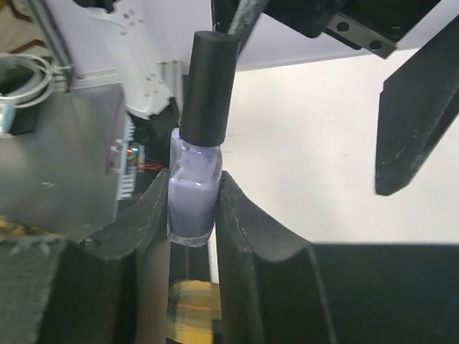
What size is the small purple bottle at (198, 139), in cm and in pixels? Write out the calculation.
Actual span ≈ 7.3 cm
Edges: (183, 244), (214, 31)
Apparent span = sqrt((214 - 183)^2 + (244 - 31)^2) = 215 px
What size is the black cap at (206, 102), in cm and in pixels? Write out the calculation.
Actual span ≈ 3.5 cm
Edges: (199, 145), (218, 32)
Apparent span = sqrt((218 - 199)^2 + (145 - 32)^2) = 115 px
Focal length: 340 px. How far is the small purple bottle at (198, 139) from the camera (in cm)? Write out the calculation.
Depth = focal length * actual span / apparent span = 340 * 7.3 / 215 = 11.5 cm
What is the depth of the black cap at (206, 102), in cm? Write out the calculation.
Depth = focal length * actual span / apparent span = 340 * 3.5 / 115 = 10.3 cm
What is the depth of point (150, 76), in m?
0.520
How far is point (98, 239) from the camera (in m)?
0.079
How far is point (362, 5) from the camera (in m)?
0.172
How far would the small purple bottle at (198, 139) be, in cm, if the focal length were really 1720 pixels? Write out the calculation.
Depth = focal length * actual span / apparent span = 1720 * 7.3 / 215 = 58.4 cm
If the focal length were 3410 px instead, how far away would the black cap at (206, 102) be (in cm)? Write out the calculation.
Depth = focal length * actual span / apparent span = 3410 * 3.5 / 115 = 103.8 cm
